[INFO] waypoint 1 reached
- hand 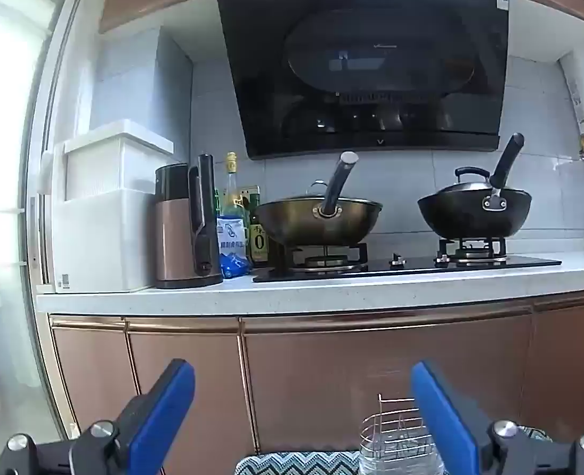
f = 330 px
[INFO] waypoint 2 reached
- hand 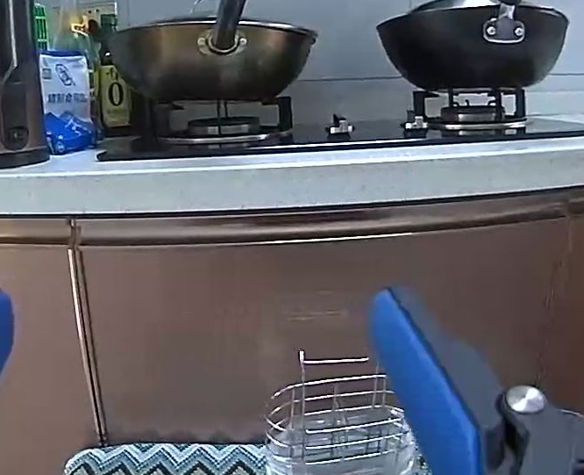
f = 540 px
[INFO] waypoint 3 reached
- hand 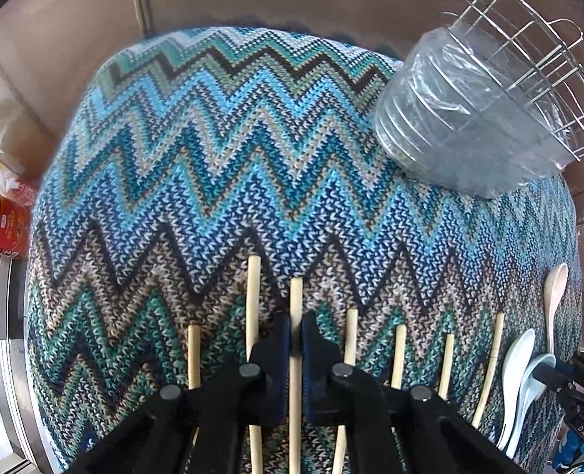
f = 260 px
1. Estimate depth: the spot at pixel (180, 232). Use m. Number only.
0.128
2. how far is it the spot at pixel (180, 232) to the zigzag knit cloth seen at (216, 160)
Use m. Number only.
0.048
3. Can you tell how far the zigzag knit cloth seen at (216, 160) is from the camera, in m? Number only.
0.143
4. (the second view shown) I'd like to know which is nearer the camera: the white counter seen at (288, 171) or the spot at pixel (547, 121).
white counter seen at (288, 171)
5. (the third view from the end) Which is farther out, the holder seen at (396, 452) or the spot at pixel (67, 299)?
spot at pixel (67, 299)
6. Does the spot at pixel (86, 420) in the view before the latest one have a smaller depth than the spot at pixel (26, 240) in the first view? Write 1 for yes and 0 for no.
1
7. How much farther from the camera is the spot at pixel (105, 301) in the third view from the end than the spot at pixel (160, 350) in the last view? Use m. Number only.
0.496
